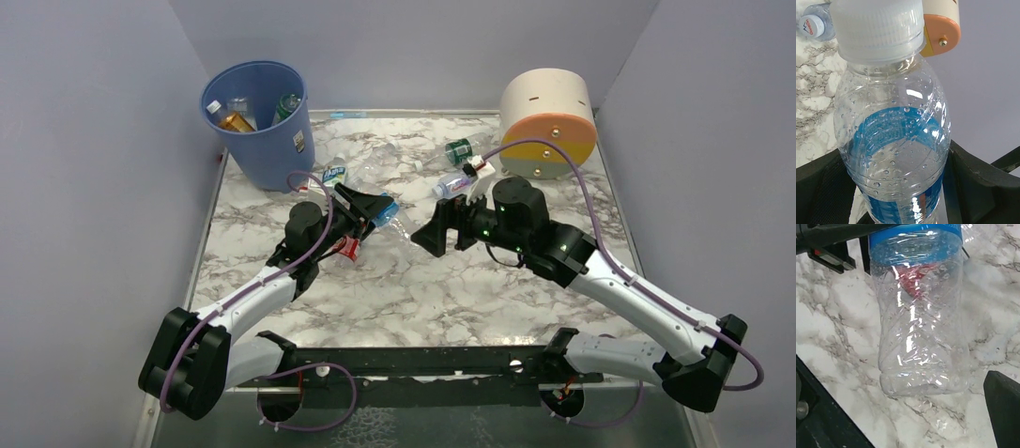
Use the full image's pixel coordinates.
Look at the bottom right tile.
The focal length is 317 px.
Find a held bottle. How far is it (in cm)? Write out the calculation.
Location: (921, 314)
Edges: (875, 288), (960, 283)
Size in the image = √((960 - 875)² + (288 - 283)²) = 85 px
Real size ≈ 5.9 cm
Distance = focal length · real size / size in the image = 317 · 5.9 / 85 = 22.0 cm
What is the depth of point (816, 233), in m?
0.198
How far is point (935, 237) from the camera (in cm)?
20.5
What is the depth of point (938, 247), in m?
0.207
